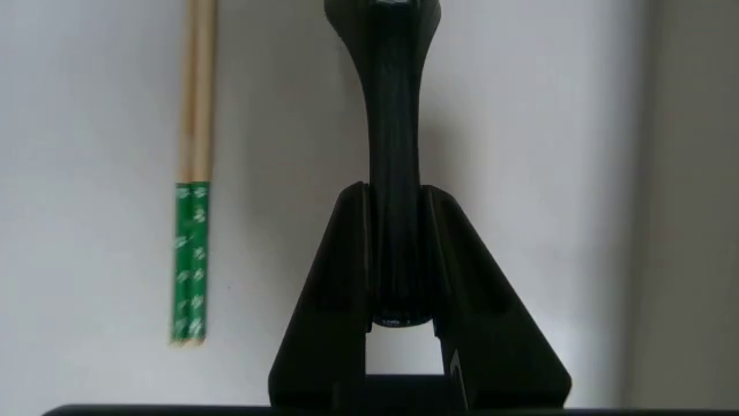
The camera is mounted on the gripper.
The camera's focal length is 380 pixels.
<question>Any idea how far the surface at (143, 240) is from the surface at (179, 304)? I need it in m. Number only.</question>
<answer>0.034</answer>
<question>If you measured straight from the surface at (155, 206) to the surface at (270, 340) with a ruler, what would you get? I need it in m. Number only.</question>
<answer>0.081</answer>
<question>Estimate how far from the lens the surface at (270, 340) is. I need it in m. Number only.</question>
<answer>0.179</answer>
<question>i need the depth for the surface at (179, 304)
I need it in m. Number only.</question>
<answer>0.178</answer>
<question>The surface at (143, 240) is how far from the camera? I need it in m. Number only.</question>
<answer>0.172</answer>
